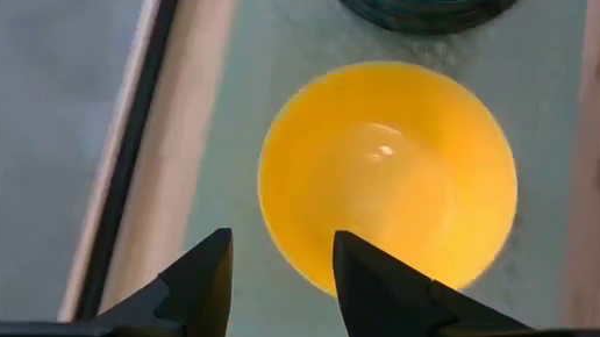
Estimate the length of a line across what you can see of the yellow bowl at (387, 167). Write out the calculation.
Actual size: about 12.6 cm
Opposite edges: (259, 183), (514, 169)
Size in pixels = sqrt((514 - 259)^2 + (183 - 169)^2) = 255 px
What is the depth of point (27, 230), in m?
1.44
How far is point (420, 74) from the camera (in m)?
0.19
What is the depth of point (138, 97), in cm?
43.6
